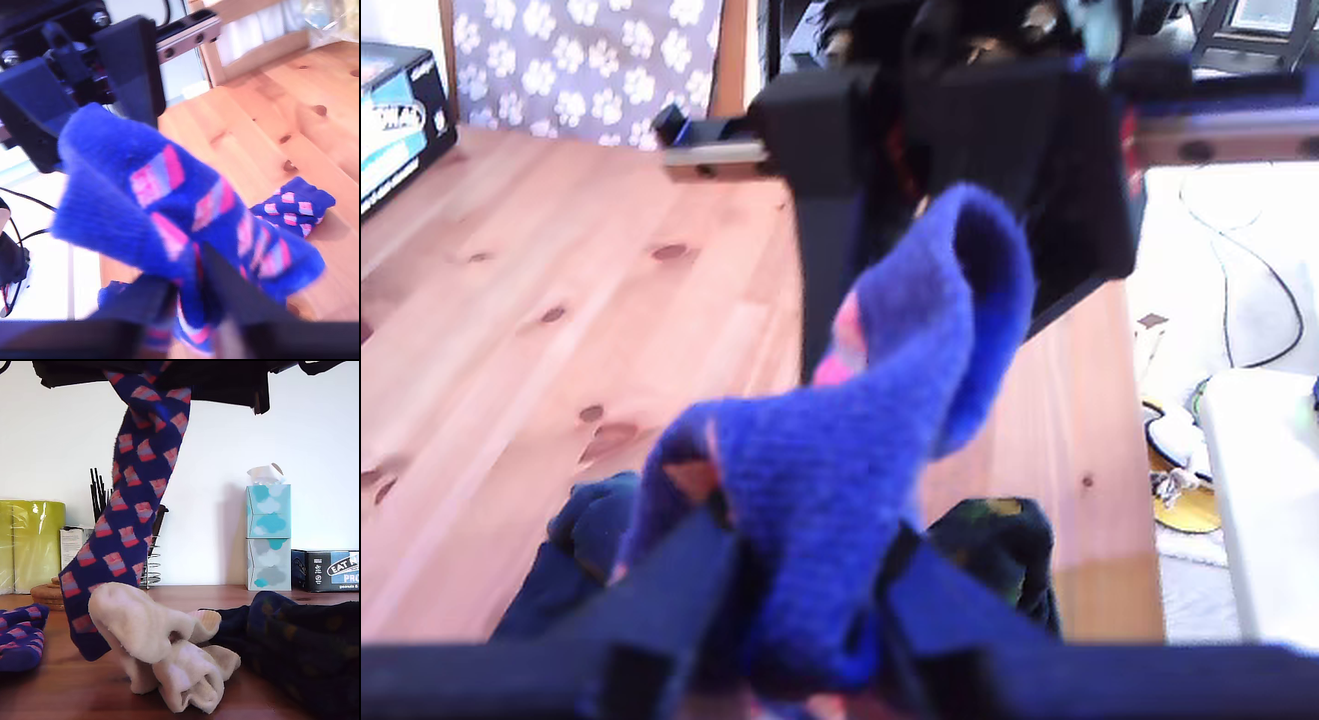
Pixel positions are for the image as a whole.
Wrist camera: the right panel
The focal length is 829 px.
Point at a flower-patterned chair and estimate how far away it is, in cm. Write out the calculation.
Pixel: (596, 26)
Edge pixels: (444, 30), (754, 30)
Apparent span = 754 − 444 = 310 px
Real span ≈ 31.8 cm
Distance = focal length × real span / apparent span = 829 × 31.8 / 310 = 85.0 cm
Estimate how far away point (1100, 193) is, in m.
0.163
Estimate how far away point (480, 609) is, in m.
0.412
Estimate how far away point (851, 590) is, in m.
0.092
